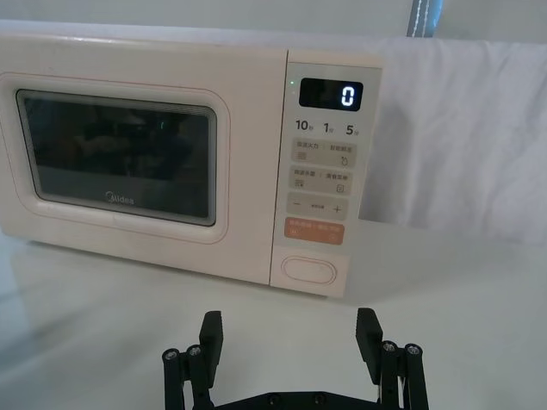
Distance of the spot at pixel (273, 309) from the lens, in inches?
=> roughly 14.1 inches
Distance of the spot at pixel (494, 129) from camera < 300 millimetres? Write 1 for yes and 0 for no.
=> 0
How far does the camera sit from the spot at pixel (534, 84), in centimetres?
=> roughly 53.2 centimetres
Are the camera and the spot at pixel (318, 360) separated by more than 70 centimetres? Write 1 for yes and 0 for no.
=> 0
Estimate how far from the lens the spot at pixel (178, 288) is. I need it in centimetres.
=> roughly 37.8 centimetres
